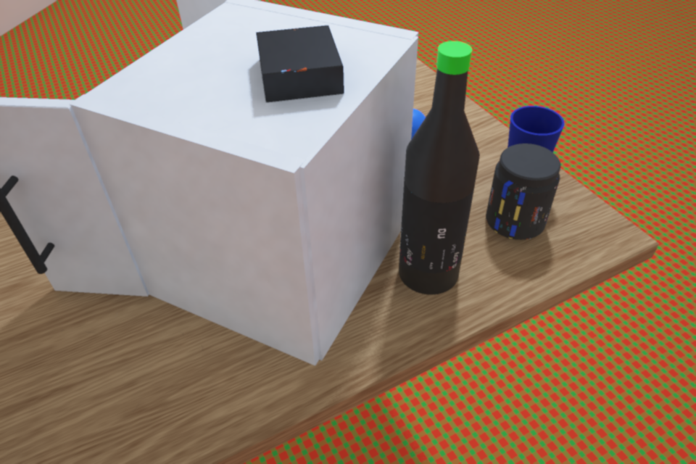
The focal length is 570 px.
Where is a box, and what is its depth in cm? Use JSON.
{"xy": [299, 63], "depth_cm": 50.4}
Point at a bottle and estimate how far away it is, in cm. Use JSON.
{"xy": [439, 181], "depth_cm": 57.2}
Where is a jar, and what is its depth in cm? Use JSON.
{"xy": [523, 191], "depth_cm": 69.8}
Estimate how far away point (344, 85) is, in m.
0.513
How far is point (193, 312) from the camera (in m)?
0.683
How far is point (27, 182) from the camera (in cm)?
58.3
